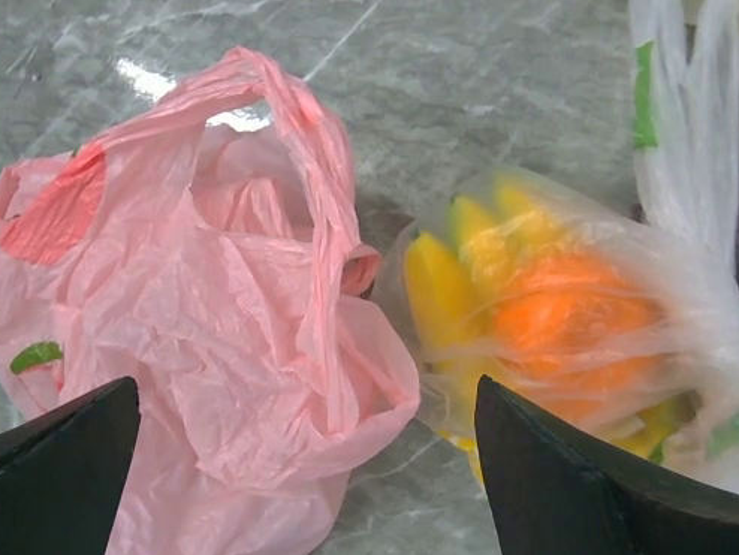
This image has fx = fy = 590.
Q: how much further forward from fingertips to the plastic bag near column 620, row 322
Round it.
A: 7 centimetres
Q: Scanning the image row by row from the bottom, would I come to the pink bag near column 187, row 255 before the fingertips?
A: No
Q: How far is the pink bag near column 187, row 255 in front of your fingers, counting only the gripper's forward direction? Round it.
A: 10 centimetres
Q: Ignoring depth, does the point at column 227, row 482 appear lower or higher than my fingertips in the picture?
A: Lower
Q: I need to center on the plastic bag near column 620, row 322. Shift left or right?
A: Right
